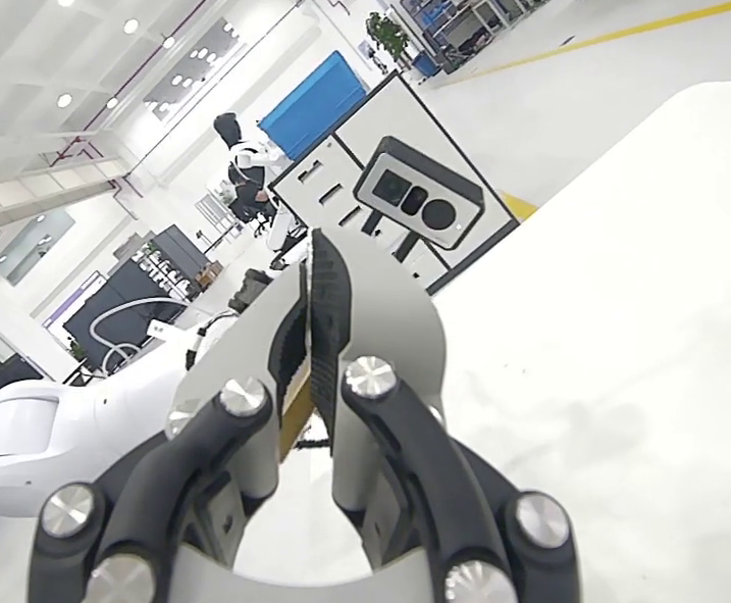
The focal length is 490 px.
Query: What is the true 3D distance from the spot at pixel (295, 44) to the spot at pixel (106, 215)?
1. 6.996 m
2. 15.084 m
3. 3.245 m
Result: 3
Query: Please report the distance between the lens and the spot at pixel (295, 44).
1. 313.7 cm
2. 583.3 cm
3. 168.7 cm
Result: 2
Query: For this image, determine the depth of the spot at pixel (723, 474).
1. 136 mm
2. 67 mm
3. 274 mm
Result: 3
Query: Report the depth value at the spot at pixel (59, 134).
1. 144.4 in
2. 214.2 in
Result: 2
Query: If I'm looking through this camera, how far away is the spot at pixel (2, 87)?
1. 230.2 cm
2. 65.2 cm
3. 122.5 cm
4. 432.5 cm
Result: 4
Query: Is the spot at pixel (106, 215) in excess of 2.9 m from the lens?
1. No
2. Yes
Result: 2
